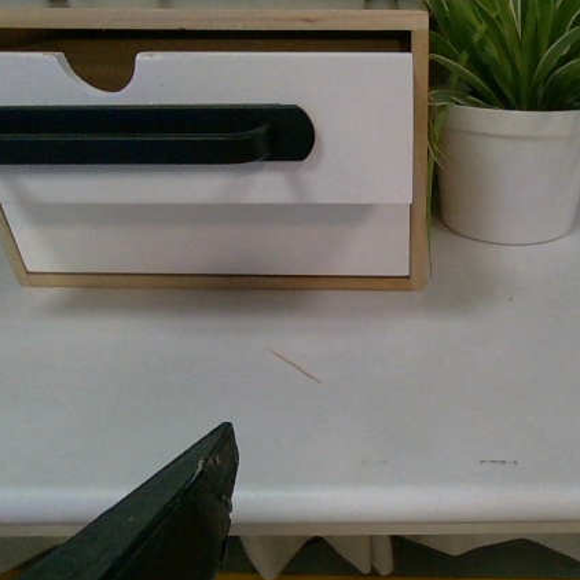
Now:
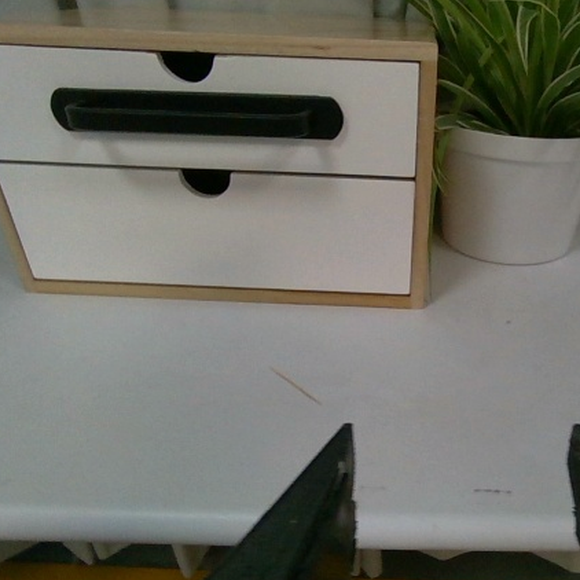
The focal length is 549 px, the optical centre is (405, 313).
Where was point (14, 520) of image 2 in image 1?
[6, 504]
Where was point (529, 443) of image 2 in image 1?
[535, 414]
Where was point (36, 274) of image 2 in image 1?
[29, 267]
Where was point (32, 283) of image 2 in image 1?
[26, 277]
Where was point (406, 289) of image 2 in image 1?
[405, 271]
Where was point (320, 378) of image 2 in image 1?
[320, 358]
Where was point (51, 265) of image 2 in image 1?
[43, 258]
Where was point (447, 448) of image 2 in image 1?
[450, 422]
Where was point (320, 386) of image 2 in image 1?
[320, 366]
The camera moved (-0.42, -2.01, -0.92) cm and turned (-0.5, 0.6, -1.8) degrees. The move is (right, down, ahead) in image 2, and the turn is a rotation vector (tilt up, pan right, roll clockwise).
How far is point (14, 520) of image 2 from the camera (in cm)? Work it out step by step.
Same point in image 1: (6, 504)
Lens distortion: too large to triangulate
Estimated depth ≈ 28.9 cm
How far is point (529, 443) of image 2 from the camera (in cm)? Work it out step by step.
Same point in image 1: (535, 414)
Lens distortion: small
With the camera's turn undone = (535, 414) rotated by (0.5, -0.6, 1.8) degrees = (526, 413)
Shift in y = 413 − 443 = -30 px
Pixels from centre = 413 − 313 = 100 px
Depth = (focal length × move down − pixels from centre × move ahead) / shift = (549 × (-2.01) − 100 × (-0.92)) / (-30) = (-1103.49 − (-92)) / (-30) = -1011.49 / (-30) = 33.7 cm
